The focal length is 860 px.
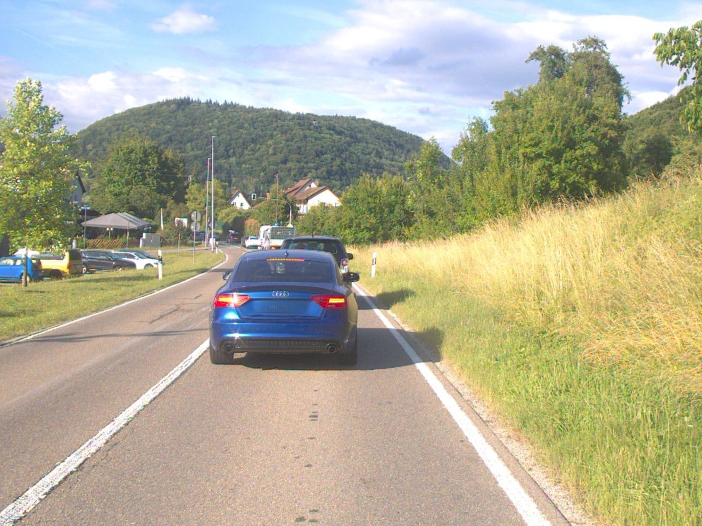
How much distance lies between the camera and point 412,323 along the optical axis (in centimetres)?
1602

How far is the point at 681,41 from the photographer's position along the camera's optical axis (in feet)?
43.5

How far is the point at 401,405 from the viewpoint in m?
8.12

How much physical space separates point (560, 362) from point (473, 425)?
2182 mm

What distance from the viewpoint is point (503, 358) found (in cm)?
995

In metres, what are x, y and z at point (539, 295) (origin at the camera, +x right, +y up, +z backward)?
(3.44, -0.57, -15.62)

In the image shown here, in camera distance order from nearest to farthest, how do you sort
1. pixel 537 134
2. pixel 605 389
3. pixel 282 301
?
pixel 605 389 → pixel 282 301 → pixel 537 134

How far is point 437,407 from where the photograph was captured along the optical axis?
8.04m

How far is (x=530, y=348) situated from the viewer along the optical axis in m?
9.96

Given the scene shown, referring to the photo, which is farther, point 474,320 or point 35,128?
point 35,128

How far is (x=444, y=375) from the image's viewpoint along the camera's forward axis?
995 centimetres

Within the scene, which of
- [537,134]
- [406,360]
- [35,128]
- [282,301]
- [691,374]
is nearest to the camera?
[691,374]

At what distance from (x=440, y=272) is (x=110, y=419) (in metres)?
18.8

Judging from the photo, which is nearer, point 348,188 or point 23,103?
point 23,103

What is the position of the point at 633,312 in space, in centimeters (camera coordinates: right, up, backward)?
(348, -58, -1052)

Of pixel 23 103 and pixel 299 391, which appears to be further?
pixel 23 103

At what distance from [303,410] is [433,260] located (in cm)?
1963

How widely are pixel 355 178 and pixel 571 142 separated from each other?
3448cm

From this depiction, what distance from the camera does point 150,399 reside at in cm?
828

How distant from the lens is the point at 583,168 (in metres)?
40.3

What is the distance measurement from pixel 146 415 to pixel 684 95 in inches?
404

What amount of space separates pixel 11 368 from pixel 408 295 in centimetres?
1227

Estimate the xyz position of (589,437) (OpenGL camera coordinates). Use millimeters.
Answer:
(1732, -1207, -6230)
